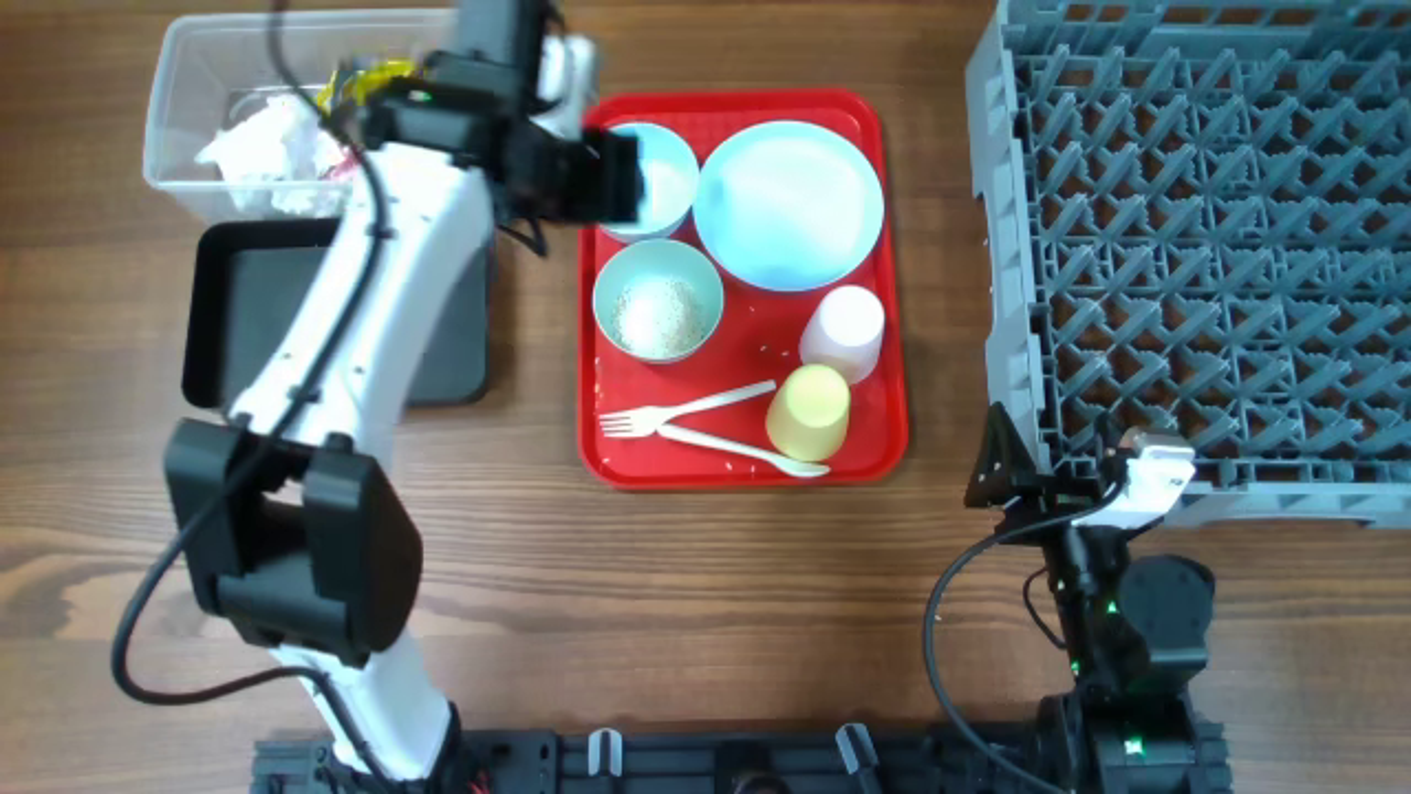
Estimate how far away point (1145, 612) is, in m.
0.602
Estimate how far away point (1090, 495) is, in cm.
70.7
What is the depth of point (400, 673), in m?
0.599
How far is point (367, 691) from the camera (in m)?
0.558
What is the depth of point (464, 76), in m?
0.603
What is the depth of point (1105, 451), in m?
0.788
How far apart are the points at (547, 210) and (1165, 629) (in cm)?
48.3
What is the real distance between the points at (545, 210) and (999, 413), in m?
0.364
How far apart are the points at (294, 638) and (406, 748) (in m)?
0.154
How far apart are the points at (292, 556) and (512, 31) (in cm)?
32.6
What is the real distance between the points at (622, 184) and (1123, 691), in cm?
48.1
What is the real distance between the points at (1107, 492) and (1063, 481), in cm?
9.9
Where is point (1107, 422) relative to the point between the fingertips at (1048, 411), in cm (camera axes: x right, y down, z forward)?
4.8, 0.9, 0.4
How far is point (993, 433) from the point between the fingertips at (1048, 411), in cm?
5.5
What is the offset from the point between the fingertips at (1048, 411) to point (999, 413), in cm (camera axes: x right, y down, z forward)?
-4.6, 0.1, -3.0
